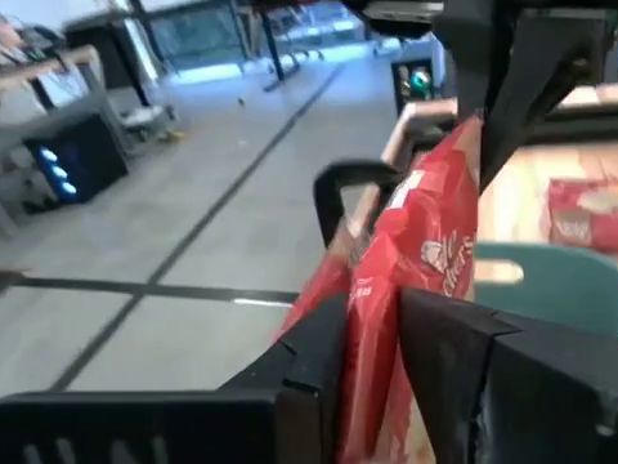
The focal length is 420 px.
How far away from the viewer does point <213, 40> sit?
433 cm
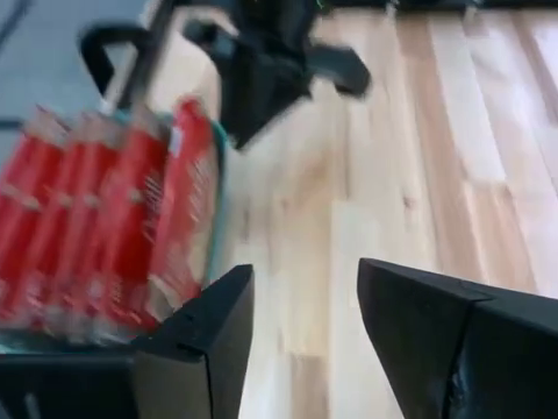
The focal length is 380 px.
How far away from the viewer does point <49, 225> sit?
23 cm
